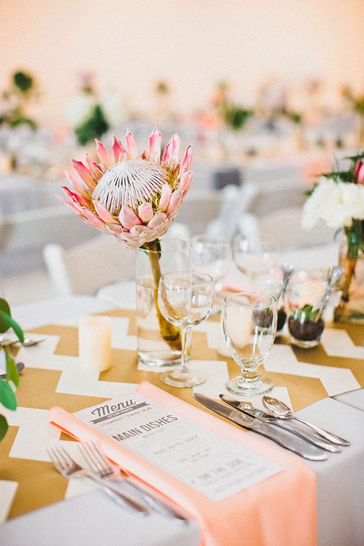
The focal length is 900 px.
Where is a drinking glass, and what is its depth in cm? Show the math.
Pixel: (184, 315)
Endpoints: (182, 386), (187, 271)
Apparent size = √((187 − 182)² + (386 − 271)²) = 115 px
True size ≈ 16.7 cm
Depth = focal length × true size / apparent size = 900 × 16.7 / 115 = 130.7 cm
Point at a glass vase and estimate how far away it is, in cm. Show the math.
Pixel: (147, 307)
Endpoints: (156, 366), (161, 240)
Apparent size = √((161 − 156)² + (366 − 240)²) = 126 px
True size ≈ 19.3 cm
Depth = focal length × true size / apparent size = 900 × 19.3 / 126 = 137.9 cm
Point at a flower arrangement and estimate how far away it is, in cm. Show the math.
Pixel: (133, 196)
Endpoints: (116, 138), (171, 346)
Apparent size = √((171 − 116)² + (346 − 138)²) = 215 px
True size ≈ 29.5 cm
Depth = focal length × true size / apparent size = 900 × 29.5 / 215 = 123.5 cm
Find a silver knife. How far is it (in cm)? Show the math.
Pixel: (264, 429)
Endpoints: (192, 395), (326, 458)
Apparent size = √((326 − 192)² + (458 − 395)²) = 148 px
True size ≈ 18.6 cm
Depth = focal length × true size / apparent size = 900 × 18.6 / 148 = 113.1 cm
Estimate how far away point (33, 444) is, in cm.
112.0
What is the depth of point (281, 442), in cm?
110.4
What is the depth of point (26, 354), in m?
1.398
